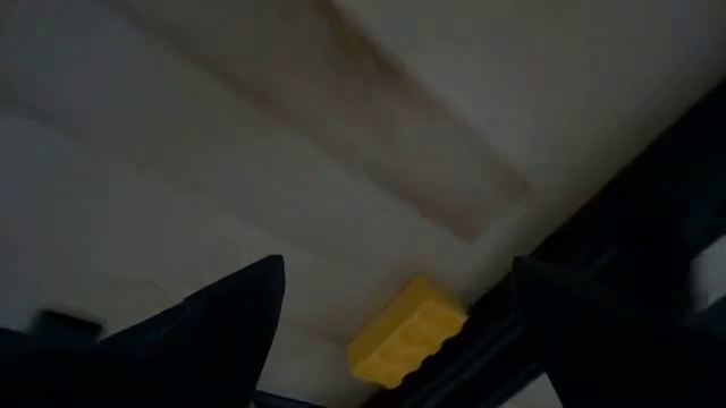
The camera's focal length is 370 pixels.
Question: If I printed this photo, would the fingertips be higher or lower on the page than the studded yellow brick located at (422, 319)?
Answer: Higher.

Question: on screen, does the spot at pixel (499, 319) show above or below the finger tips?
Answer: Below.

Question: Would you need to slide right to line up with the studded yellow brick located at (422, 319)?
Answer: Yes.

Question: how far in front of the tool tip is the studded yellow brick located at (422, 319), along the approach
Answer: 0.070 meters.

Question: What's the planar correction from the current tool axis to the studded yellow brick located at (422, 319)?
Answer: Right: 0.019 meters, down: 0.072 meters.

